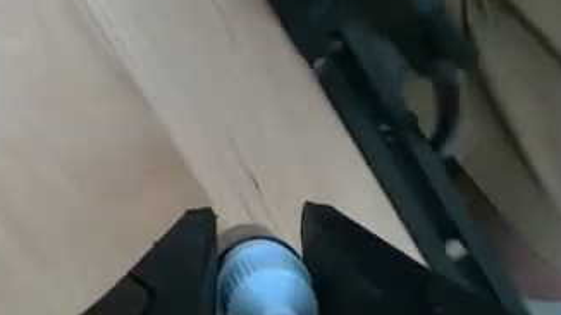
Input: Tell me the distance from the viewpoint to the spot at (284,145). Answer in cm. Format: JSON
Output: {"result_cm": 15.4}
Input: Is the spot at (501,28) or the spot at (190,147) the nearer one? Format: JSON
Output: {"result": "spot at (190,147)"}
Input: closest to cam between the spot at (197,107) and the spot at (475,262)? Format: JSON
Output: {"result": "spot at (197,107)"}
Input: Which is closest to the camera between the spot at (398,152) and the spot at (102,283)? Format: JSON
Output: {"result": "spot at (102,283)"}
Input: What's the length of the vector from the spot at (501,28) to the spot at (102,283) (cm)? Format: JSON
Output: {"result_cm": 46.6}
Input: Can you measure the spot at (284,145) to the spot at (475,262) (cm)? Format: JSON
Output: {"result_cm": 7.1}
